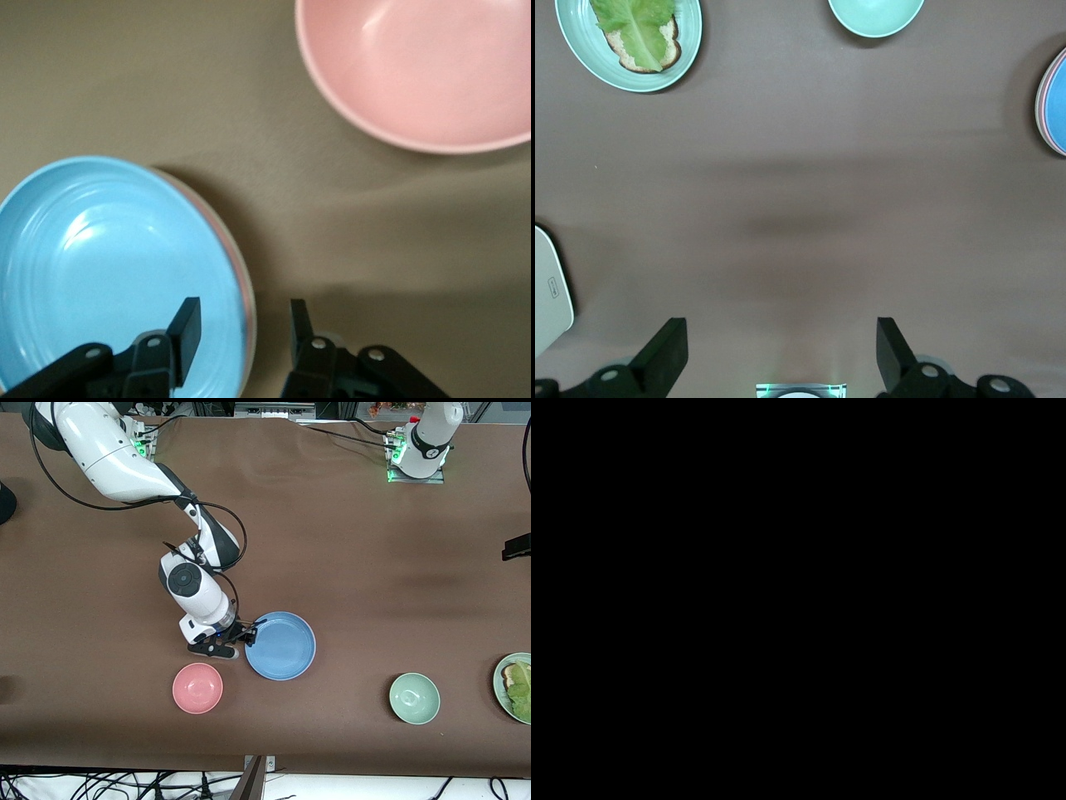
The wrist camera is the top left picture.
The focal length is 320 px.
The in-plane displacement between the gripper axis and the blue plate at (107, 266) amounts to 10 centimeters to the left and 1 centimeter up.
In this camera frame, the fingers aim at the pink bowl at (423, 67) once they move up.
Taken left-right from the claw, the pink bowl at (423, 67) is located 10 centimeters to the right.
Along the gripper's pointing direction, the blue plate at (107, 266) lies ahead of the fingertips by 6 centimeters.
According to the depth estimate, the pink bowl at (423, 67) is 17 centimeters from the camera.
